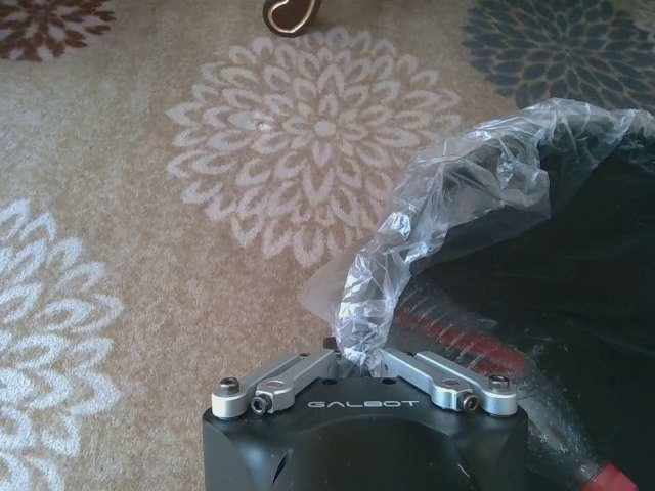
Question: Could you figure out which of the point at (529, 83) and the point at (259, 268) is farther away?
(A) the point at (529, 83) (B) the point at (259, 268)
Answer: (A)

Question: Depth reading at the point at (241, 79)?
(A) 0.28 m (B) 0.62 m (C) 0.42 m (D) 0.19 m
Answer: (B)

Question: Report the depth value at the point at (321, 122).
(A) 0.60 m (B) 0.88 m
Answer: (A)

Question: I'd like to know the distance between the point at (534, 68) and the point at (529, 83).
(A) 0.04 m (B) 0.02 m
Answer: (A)

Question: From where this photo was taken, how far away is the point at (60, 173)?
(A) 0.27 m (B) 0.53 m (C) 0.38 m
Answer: (B)

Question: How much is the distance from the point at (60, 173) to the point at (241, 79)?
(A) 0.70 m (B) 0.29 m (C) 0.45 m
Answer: (B)

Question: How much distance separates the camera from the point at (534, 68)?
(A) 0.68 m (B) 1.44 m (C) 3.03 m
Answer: (A)

